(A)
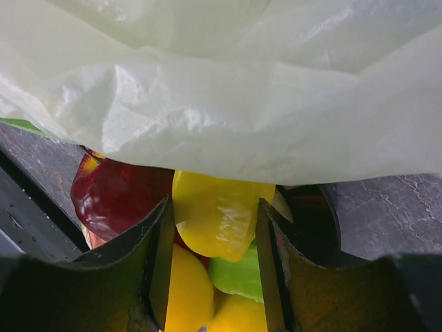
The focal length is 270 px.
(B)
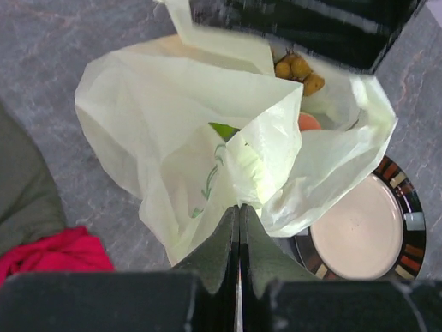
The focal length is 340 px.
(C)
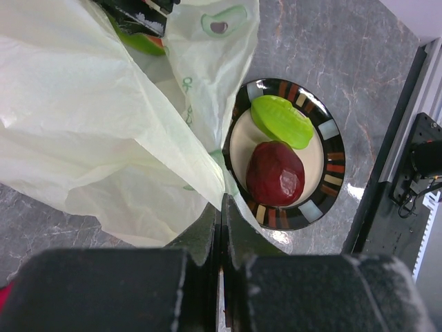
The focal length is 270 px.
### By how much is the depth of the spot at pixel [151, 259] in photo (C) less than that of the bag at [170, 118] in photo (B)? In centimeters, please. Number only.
18.3

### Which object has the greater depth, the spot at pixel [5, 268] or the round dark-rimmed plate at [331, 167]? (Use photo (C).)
round dark-rimmed plate at [331, 167]

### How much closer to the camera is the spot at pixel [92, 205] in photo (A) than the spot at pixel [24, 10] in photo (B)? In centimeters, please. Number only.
25.6

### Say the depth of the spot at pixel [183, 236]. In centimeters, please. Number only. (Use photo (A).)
15.2

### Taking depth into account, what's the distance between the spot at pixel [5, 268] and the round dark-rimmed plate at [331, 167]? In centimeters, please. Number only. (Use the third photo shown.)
43.8

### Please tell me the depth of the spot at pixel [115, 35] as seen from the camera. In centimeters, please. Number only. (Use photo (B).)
44.2

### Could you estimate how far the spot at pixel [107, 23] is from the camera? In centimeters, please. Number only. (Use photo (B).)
44.3

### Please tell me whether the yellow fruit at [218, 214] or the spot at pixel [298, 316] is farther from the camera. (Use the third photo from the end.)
yellow fruit at [218, 214]

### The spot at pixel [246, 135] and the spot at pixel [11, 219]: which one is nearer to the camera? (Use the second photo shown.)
spot at pixel [246, 135]

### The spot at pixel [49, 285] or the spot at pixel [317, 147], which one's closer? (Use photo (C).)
spot at pixel [49, 285]

